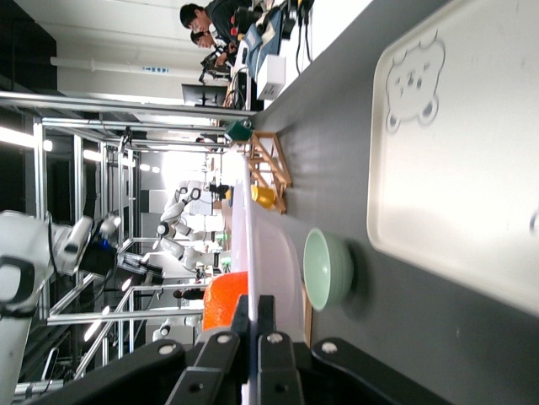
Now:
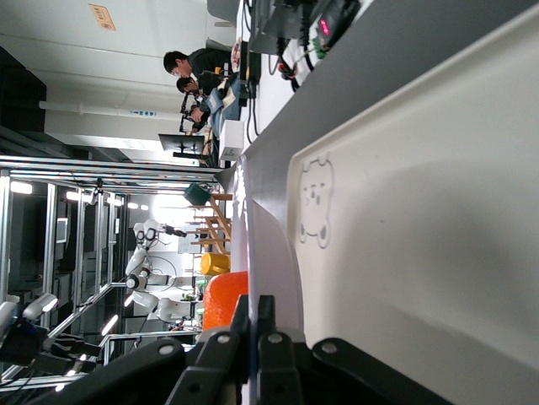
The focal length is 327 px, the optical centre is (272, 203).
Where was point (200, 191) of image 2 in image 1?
[242, 129]
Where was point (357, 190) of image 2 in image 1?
[483, 49]
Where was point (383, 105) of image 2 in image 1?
out of view
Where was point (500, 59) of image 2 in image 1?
out of view
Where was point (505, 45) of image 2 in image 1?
out of view
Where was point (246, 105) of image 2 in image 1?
[291, 36]
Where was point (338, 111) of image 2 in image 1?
out of view
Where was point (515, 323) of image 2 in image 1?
out of view
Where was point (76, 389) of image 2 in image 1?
on the gripper
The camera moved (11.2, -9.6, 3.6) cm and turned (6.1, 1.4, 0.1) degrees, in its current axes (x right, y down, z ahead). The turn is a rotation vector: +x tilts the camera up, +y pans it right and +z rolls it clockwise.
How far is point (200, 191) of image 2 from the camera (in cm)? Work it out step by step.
Match in image 1: (242, 129)
Lens distortion: small
Corrected for the turn = (242, 129) rotated by (-6.1, -1.4, -0.1) degrees = (234, 165)
Parallax in x = 234 − 200 = 34 px
Pixels from centre = 234 − 272 = -38 px
Depth = (focal length × move right − pixels from centre × move ahead) / parallax = (327 × 11.2 − (-38) × 3.6) / 34 = (3662.4 − (-136.8)) / 34 = 3799.2 / 34 = 111.7 cm
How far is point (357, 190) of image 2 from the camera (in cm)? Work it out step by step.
Match in image 1: (483, 49)
Lens distortion: small
Corrected for the turn = (483, 49) rotated by (-6.1, -1.4, -0.1) degrees = (463, 91)
Parallax in x = 463 − 357 = 106 px
Pixels from centre = 463 − 272 = 191 px
Depth = (focal length × move right − pixels from centre × move ahead) / parallax = (327 × 11.2 − 191 × 3.6) / 106 = (3662.4 − 687.6) / 106 = 2974.8 / 106 = 28.1 cm
